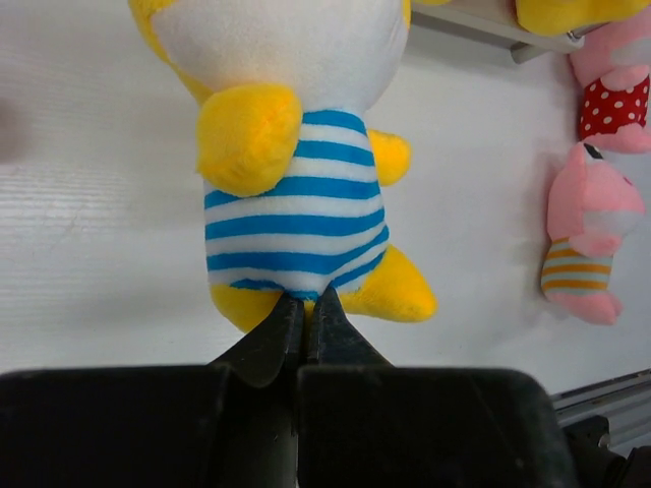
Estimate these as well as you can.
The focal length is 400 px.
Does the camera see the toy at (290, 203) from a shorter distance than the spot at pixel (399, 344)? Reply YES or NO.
YES
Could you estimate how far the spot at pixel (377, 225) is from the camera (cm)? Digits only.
15.5
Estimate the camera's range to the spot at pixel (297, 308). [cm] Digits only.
11.6
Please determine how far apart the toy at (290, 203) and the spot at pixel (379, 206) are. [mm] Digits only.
43
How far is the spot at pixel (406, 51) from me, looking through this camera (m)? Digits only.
0.386
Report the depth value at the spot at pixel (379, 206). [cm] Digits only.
15.8
